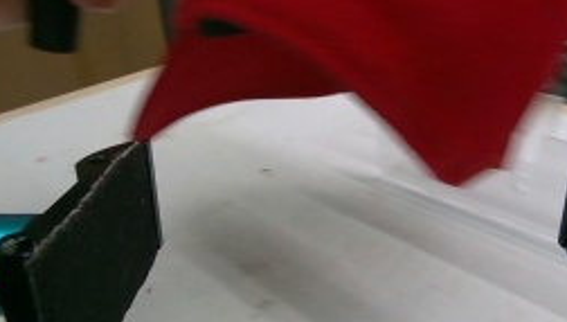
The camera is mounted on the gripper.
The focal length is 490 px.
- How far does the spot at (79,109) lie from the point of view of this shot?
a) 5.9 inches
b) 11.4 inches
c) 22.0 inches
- c
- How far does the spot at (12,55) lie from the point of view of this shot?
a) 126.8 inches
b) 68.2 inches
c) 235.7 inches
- b
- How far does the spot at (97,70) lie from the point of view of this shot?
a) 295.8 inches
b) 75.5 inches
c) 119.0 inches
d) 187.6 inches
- b
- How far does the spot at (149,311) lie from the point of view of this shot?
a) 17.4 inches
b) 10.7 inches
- b
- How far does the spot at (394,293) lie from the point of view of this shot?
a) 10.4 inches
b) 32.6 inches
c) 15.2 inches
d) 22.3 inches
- a
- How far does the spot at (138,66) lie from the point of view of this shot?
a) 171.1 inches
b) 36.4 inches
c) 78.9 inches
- c
